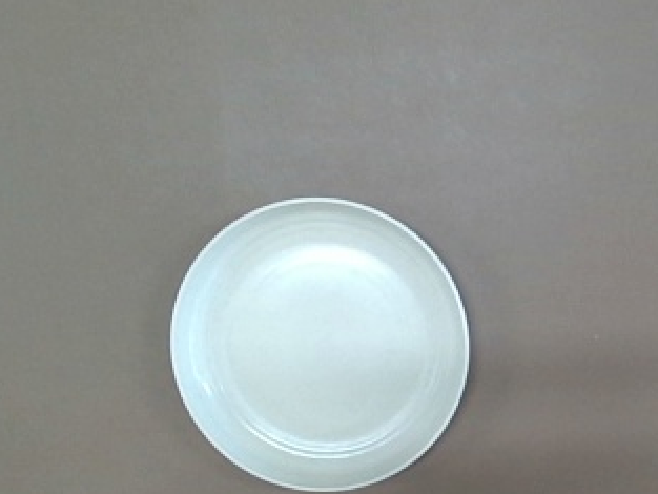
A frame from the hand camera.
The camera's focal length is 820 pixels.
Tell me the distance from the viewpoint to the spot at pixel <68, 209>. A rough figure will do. Looks like 59 cm.
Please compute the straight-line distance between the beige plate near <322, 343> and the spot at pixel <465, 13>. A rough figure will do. Close to 24 cm.
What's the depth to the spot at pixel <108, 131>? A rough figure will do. Depth: 59 cm.
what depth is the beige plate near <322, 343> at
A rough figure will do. 56 cm from the camera.
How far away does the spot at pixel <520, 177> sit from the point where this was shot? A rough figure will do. I'd say 54 cm.
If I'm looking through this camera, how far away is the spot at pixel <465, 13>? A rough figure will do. About 54 cm from the camera.
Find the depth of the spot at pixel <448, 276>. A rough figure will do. I'd say 53 cm.
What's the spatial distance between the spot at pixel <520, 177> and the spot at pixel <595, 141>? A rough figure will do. It comes to 6 cm.
